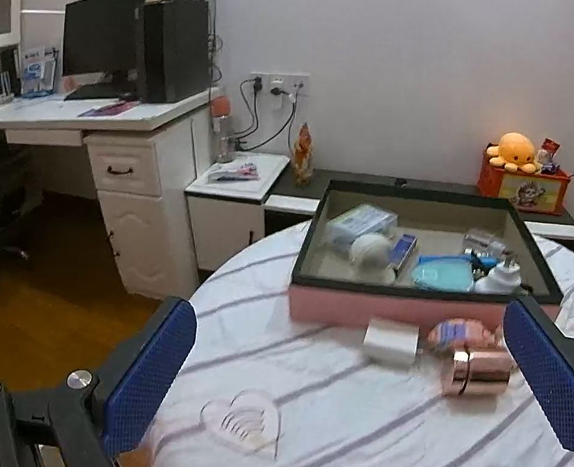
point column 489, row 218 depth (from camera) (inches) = 19.7
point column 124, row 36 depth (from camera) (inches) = 50.4
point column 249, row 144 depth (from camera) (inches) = 61.5
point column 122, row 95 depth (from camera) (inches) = 51.6
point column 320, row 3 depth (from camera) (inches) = 47.7
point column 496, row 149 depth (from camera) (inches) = 46.6
